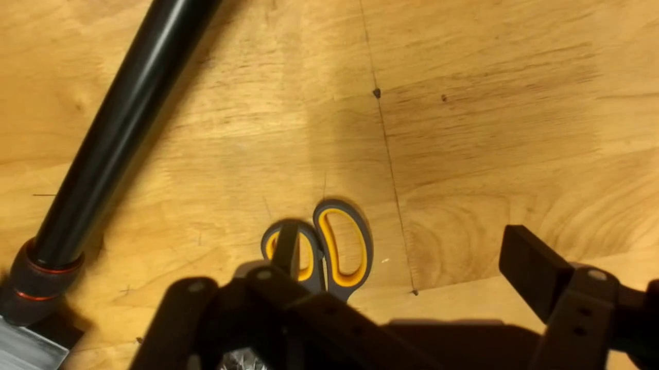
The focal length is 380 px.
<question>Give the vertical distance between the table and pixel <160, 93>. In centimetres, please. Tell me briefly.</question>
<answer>Relative to the table, the height of pixel <160, 93> is 3.7 cm.</answer>
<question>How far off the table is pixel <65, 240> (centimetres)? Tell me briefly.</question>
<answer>Relative to the table, the height of pixel <65, 240> is 3.6 cm.</answer>
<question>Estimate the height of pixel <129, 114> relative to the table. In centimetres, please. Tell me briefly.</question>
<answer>Measured up from the table, pixel <129, 114> is at 4.0 cm.</answer>
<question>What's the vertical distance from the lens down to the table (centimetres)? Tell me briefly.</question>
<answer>The camera is 24.5 cm above the table.</answer>
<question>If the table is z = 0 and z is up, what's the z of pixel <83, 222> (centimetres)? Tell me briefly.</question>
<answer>Measured up from the table, pixel <83, 222> is at 3.5 cm.</answer>
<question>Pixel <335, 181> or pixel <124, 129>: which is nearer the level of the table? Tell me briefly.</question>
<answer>The one that's lower is pixel <335, 181>.</answer>
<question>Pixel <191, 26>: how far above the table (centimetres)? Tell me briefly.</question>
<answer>Pixel <191, 26> is 3.8 cm above the table.</answer>
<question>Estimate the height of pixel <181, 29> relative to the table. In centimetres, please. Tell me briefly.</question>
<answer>Pixel <181, 29> is 4.0 cm above the table.</answer>
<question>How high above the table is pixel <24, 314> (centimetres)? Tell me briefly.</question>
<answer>Measured up from the table, pixel <24, 314> is at 3.8 cm.</answer>
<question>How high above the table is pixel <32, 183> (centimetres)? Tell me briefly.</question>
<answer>Measured up from the table, pixel <32, 183> is at 0.0 cm.</answer>
